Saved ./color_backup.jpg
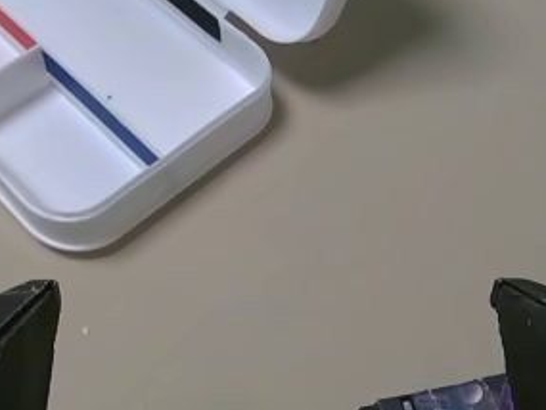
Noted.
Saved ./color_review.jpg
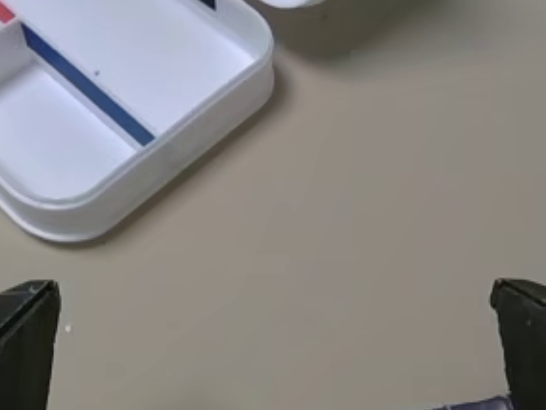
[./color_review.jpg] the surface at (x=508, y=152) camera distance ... 20.2 cm
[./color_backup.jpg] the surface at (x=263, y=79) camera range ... 22.2 cm
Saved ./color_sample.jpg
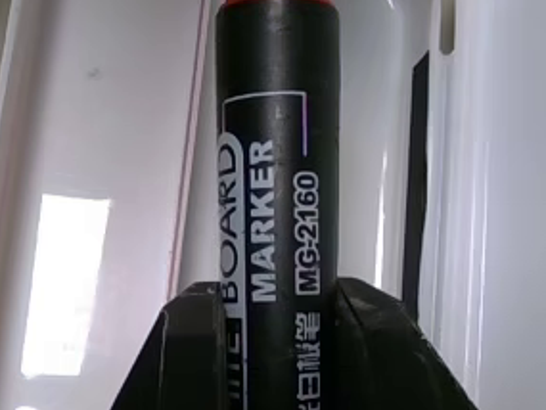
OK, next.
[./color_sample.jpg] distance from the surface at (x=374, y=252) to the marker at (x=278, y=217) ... 6.2 cm
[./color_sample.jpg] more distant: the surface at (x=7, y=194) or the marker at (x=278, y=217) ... the surface at (x=7, y=194)
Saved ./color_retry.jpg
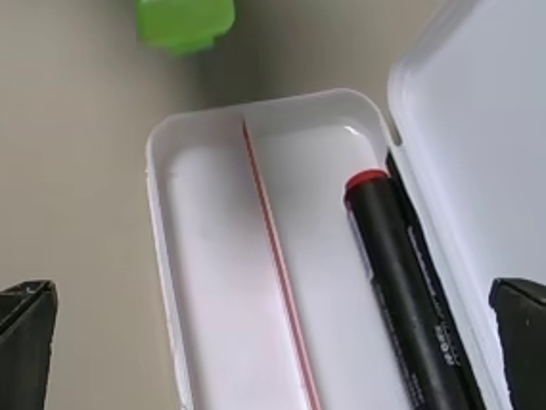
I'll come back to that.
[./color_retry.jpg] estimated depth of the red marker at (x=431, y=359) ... 21.7 cm
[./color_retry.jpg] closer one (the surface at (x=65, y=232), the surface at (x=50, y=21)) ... the surface at (x=65, y=232)
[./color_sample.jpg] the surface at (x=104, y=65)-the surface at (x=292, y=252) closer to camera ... the surface at (x=292, y=252)
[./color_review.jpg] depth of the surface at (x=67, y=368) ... 17.0 cm
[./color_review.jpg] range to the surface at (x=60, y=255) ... 18.4 cm
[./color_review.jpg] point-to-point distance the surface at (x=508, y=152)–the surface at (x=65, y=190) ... 11.6 cm
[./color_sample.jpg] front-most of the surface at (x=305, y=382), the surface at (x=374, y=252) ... the surface at (x=305, y=382)
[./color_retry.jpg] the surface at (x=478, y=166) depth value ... 24.3 cm
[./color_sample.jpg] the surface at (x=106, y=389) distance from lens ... 14.7 cm
